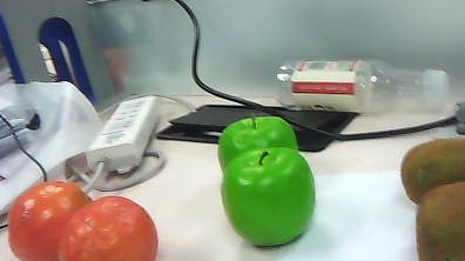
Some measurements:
Operator: If this photo were flipped top-to-bottom, on which side of centre would the power strip be: left or right?
[A] left
[B] right
Robot: A
Operator: Were both items moved onto the same ray from the camera without changing their distances, which would be the occluded one, the power strip or the green apple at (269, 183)?
[A] the green apple
[B] the power strip
Robot: B
Operator: Counting objects from the left edge of the photo, would the green apple be counted before the power strip?
[A] no
[B] yes
Robot: A
